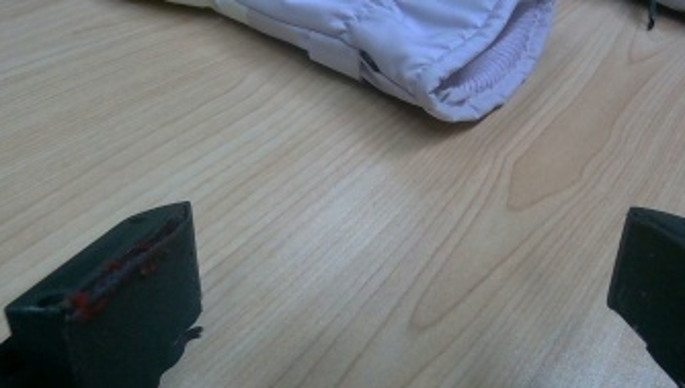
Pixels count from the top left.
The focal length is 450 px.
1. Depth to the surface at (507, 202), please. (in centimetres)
15.6
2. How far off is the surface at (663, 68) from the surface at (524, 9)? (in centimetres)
8.4
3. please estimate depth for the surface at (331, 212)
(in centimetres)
15.3
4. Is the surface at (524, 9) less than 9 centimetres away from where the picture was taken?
no
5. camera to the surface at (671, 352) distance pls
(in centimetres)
7.3
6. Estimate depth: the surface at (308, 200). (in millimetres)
157
